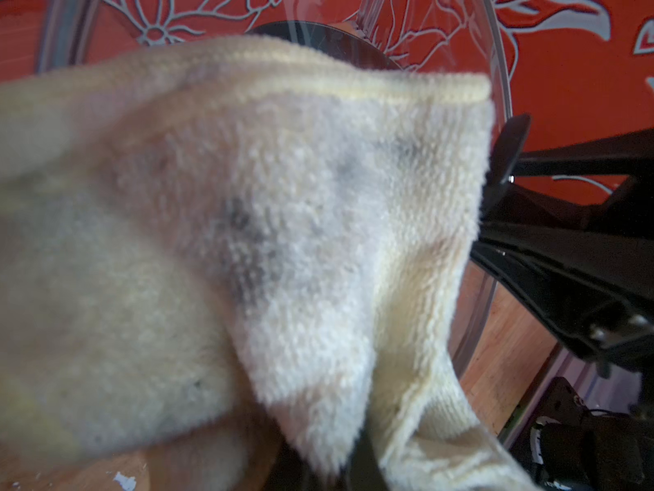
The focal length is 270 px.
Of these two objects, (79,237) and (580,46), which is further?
(580,46)

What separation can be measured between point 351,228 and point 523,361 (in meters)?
0.49

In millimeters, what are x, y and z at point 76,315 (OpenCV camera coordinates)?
(-57, 15, 62)

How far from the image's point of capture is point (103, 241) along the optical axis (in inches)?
2.38

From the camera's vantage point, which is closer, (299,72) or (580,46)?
(299,72)

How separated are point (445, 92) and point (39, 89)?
90 millimetres

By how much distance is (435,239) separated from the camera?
0.07 m

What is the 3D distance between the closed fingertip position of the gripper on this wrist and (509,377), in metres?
0.42

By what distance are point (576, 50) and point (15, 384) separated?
65.0 centimetres

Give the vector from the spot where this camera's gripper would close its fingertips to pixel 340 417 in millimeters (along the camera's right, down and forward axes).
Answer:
(3, -12, -34)

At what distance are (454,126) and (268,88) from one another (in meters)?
0.04

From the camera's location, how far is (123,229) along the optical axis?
0.198 feet

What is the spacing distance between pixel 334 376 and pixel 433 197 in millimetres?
46

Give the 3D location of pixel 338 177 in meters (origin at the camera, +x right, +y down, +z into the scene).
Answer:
(0.002, -0.014, 0.059)

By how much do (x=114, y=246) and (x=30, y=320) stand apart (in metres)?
0.03

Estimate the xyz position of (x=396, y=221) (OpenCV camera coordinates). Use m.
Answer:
(0.017, -0.006, 0.068)

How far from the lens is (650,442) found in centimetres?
28.8

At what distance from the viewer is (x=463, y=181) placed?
2.59 inches

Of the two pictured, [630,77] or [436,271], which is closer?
[436,271]

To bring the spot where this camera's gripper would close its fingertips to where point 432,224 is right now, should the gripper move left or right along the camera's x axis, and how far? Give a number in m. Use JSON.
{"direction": "right", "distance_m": 0.026}

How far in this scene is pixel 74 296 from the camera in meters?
0.06

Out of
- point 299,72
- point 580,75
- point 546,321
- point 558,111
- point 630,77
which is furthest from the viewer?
point 558,111

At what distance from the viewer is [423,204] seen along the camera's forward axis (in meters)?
0.07

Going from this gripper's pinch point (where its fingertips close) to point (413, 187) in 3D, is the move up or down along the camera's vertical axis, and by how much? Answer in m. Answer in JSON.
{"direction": "up", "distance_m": 0.061}

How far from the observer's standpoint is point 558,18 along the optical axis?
1.344ft

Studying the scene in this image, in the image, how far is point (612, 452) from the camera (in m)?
0.30

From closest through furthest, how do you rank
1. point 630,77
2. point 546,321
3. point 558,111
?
point 546,321
point 630,77
point 558,111
